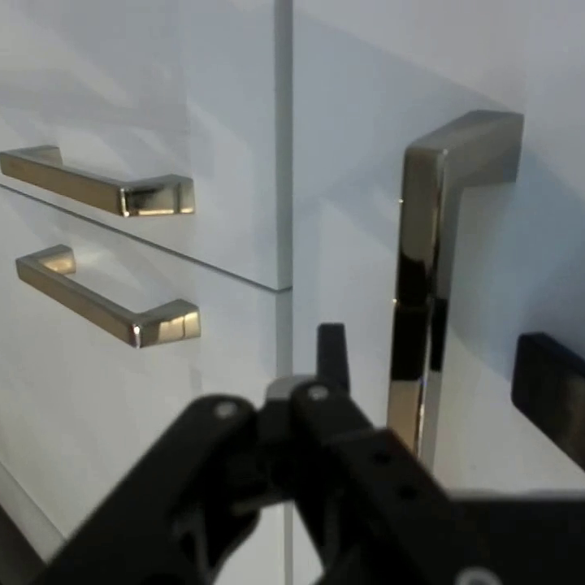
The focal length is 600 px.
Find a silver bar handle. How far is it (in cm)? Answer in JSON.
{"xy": [463, 157], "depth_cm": 13.9}
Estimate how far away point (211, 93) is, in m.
0.229
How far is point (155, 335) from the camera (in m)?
0.268
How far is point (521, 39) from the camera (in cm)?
14.5
